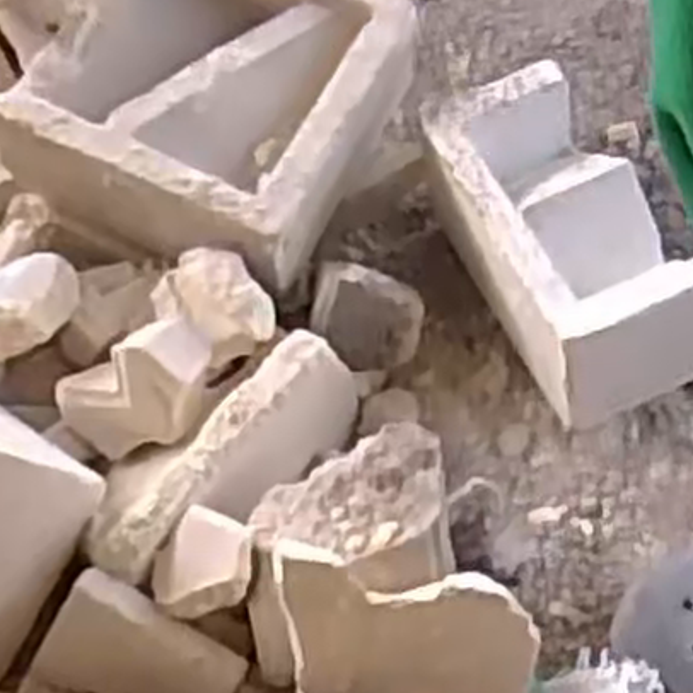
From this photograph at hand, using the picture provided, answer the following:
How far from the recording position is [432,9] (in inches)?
41.23

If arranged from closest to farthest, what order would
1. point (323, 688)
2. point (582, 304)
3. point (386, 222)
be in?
point (323, 688), point (582, 304), point (386, 222)

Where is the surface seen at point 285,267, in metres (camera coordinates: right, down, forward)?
(-0.036, -0.048, 0.822)

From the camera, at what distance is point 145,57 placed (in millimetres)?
879

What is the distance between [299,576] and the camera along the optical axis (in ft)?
2.176

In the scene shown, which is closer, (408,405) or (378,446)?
(378,446)

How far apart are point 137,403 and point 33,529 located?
0.096 metres

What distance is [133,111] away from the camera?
0.822 metres

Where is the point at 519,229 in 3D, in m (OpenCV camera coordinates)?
(0.101, -0.068, 0.782)

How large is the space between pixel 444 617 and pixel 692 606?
0.410ft

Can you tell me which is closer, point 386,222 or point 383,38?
point 383,38

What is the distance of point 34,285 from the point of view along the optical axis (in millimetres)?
806

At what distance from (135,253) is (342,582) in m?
0.329

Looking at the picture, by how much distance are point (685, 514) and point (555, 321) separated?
0.143 metres

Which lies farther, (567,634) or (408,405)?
(408,405)

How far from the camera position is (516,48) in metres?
1.003

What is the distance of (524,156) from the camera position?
88.2 cm

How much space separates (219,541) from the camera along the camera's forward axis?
27.87 inches

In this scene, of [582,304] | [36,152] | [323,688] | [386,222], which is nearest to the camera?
[323,688]

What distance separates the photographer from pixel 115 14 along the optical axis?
0.873 metres

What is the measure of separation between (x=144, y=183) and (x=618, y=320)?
0.947 ft

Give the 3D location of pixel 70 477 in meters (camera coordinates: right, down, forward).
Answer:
(-0.145, 0.069, 0.733)

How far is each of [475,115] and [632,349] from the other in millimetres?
191
